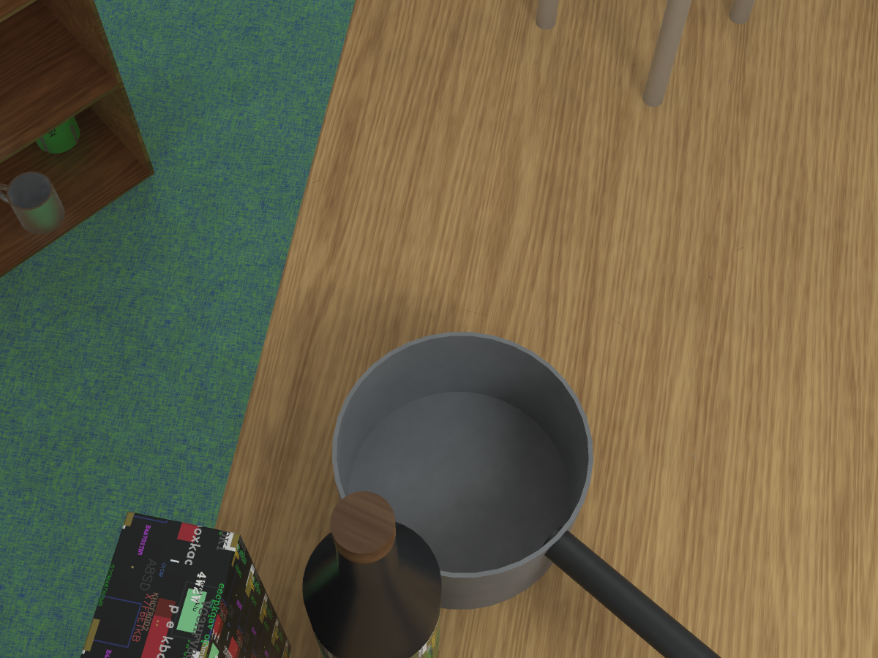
Query: How much extra depth does the pot seen at (487, 474) have over the bottle seen at (372, 585), in meters? A rough figure will do. Tell me briefly.
Result: About 0.28 metres further away.
Query: How much extra depth does the spot at (247, 127) have over the spot at (367, 480), in meters? A rough figure will do. Tell me briefly.
Result: About 1.24 metres further away.
Query: How much extra depth does the spot at (770, 88) have over the spot at (548, 556), in meters? A rough figure will do. Tell me briefly.
Result: About 0.27 metres further away.
Query: How much extra depth does the spot at (102, 558) have over the spot at (491, 477), in meters? A rough figure will do. Tell me briefly.
Result: About 0.90 metres further away.
Query: What's the range from the camera to the spot at (361, 575), in meters? A rough figure will do. Tell me briefly.
Result: Around 0.61 metres.
Query: How much is the distance from the spot at (367, 480) to the pot seen at (487, 474), in meters? A rough figure will do. Tell me briefly.
Result: approx 0.09 metres
Query: The bottle seen at (372, 585) from the spot at (491, 477), distance, in meters? A rough figure will do. Tell me briefly.
Result: About 0.29 metres apart.
